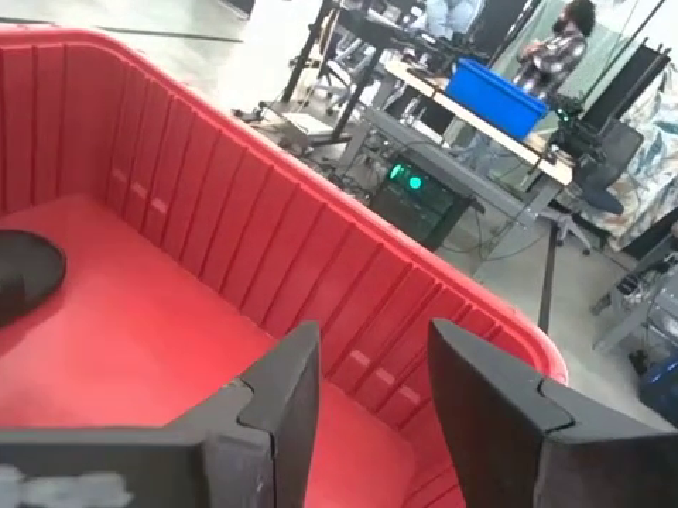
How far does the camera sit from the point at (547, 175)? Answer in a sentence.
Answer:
Seen from the camera, the point at (547, 175) lies at a depth of 254 centimetres.
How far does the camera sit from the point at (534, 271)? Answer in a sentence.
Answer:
Seen from the camera, the point at (534, 271) lies at a depth of 343 centimetres.
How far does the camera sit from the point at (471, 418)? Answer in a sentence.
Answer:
Seen from the camera, the point at (471, 418) lies at a depth of 8 centimetres.
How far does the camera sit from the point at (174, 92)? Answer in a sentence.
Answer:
Seen from the camera, the point at (174, 92) lies at a depth of 46 centimetres.
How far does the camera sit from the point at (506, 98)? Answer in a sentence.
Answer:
Seen from the camera, the point at (506, 98) lies at a depth of 247 centimetres.
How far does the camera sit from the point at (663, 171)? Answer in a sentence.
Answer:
Seen from the camera, the point at (663, 171) lies at a depth of 423 centimetres.
